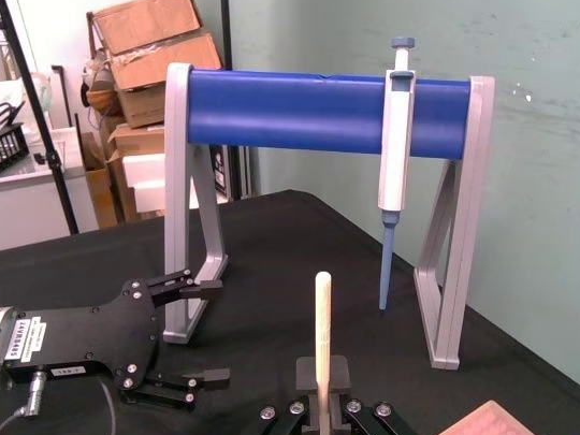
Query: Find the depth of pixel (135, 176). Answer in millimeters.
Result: 1628 millimetres.
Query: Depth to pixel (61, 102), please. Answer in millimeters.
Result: 2214 millimetres.
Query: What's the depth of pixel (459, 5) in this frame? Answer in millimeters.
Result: 735 millimetres.
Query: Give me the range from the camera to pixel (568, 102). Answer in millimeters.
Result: 613 millimetres.
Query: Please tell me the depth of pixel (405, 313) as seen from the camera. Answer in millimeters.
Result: 502 millimetres.
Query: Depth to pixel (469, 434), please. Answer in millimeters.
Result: 302 millimetres.
